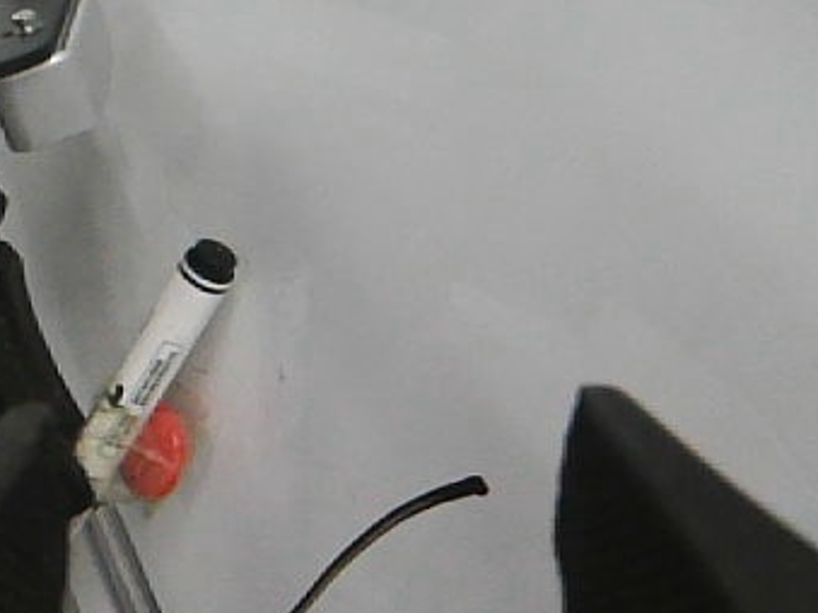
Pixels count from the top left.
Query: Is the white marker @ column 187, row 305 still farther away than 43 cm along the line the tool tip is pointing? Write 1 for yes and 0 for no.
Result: 0
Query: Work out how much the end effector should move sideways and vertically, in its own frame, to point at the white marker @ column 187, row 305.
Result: left: 0.037 m, then down: 0.088 m
